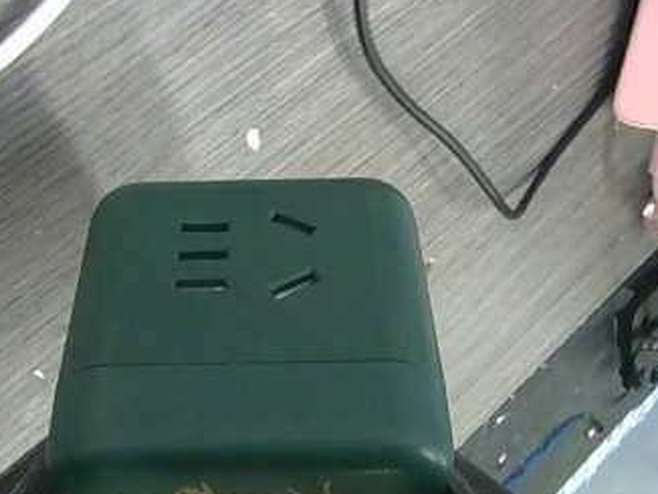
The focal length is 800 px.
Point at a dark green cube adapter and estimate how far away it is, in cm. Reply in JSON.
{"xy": [253, 436], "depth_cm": 10.1}
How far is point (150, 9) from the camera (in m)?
0.172
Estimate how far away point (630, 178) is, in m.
0.344
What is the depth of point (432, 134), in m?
0.234
